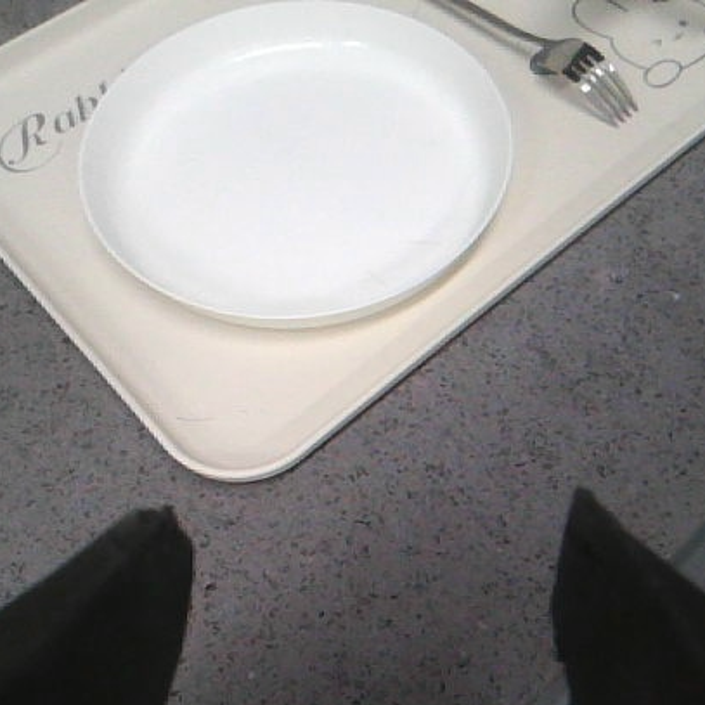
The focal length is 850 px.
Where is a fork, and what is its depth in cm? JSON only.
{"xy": [572, 59], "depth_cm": 39.2}
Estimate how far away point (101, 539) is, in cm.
10.2
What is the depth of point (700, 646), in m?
0.082
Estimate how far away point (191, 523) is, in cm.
30.0
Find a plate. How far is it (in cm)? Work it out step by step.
Location: (295, 160)
Opposite edges: (80, 163), (510, 163)
Span in pixels = 510 - 80 = 430 px
True span: about 18.2 cm
Depth = focal length * true span / span in pixels = 850 * 18.2 / 430 = 36.0 cm
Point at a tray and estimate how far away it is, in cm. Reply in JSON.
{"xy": [238, 399], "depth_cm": 32.3}
